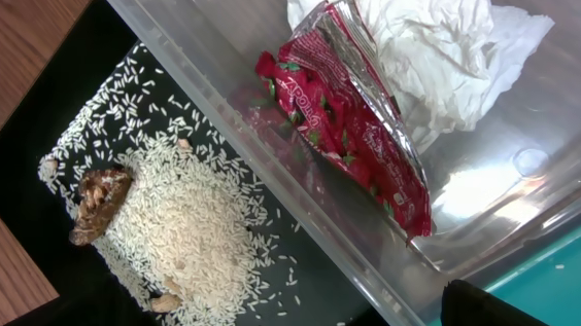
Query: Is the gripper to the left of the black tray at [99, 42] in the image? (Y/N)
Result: N.
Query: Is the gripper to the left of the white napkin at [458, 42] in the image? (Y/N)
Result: Y.
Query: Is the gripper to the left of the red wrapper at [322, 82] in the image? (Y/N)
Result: Y.
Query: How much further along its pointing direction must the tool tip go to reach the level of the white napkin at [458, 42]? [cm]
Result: About 10.5 cm.
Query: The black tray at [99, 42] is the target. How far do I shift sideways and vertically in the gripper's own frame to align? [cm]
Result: Left: 12.7 cm and up: 5.4 cm.
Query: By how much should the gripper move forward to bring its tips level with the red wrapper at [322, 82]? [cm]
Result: About 10.8 cm.
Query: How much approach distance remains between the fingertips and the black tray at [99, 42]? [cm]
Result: About 17.4 cm.
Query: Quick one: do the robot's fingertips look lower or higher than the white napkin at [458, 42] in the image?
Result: Lower.
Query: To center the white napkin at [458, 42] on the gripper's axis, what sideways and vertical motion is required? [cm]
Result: Right: 8.6 cm and up: 5.9 cm.
